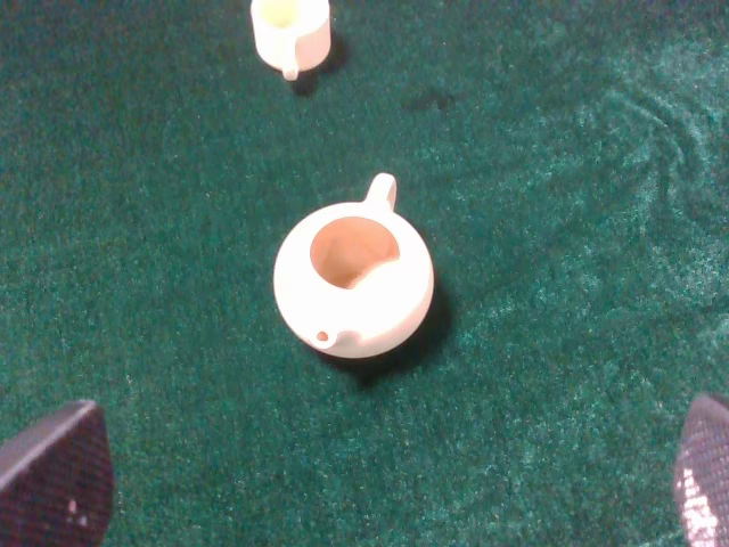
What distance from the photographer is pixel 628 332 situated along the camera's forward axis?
0.405 meters

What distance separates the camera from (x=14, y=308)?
402mm

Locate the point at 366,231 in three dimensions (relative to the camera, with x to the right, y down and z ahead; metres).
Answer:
(-0.003, -0.026, 0.384)

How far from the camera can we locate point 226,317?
0.403 metres

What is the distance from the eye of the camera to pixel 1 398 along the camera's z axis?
14.76 inches

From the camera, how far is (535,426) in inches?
14.82

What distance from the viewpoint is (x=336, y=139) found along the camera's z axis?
0.470m

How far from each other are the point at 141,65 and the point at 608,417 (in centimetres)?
39.1

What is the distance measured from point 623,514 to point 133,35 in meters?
0.454

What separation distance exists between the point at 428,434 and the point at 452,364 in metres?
0.043

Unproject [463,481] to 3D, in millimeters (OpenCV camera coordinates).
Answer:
(48, 106, 361)

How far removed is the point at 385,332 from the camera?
35.9cm

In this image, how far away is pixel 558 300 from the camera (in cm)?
41.4

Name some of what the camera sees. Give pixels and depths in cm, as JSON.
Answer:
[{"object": "cup", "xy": [291, 32], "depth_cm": 46.0}]

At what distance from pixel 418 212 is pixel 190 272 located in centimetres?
14.7
